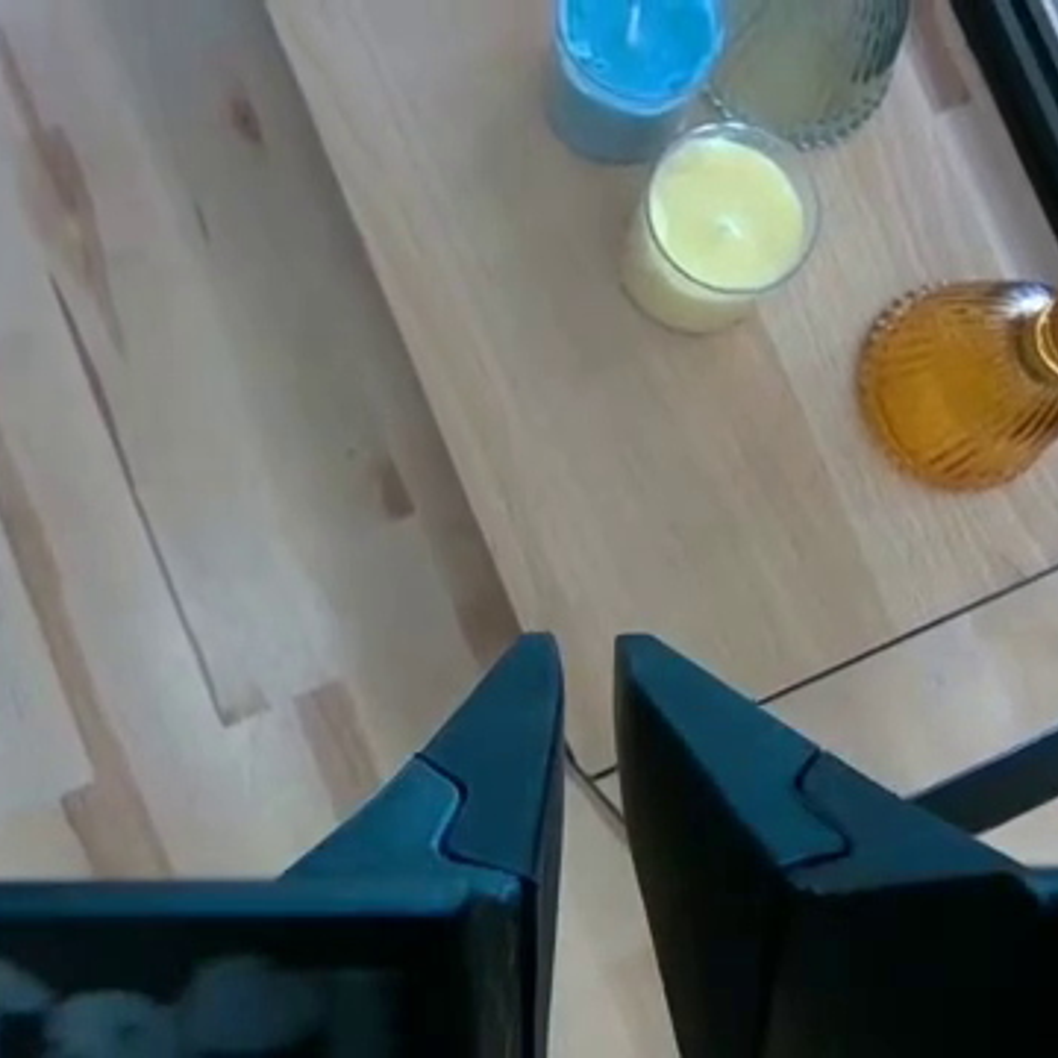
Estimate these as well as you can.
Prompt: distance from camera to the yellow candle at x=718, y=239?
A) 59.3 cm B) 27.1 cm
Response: B) 27.1 cm

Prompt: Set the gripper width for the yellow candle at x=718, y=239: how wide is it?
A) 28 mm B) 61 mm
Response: B) 61 mm

